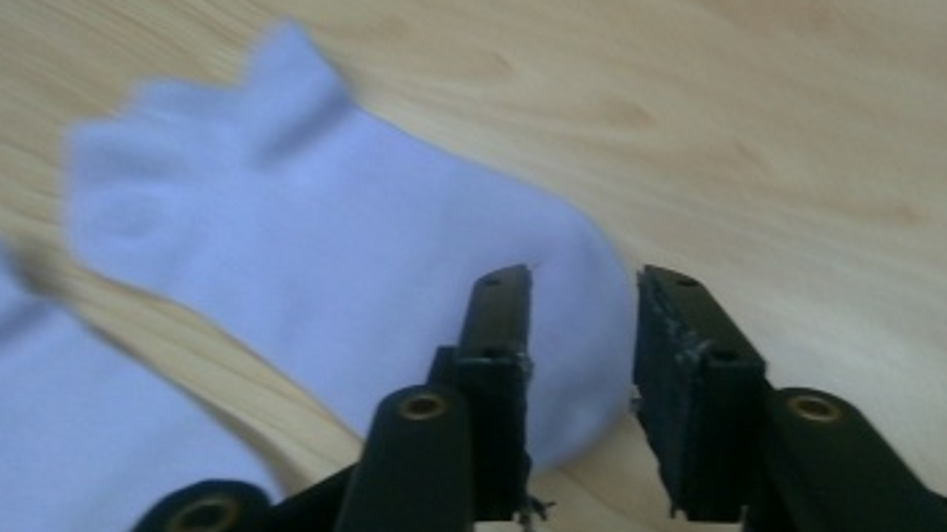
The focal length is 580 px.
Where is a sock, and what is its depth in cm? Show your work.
Location: (260, 204)
Opposite edges: (284, 371), (424, 146)
Apparent size = √((424 - 284)² + (371 - 146)²) = 265 px
Physical size ≈ 8.1 cm
Depth = focal length · physical size / apparent size = 580 · 8.1 / 265 = 17.7 cm
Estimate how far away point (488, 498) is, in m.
0.08
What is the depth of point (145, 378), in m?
0.16
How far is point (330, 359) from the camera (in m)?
0.17
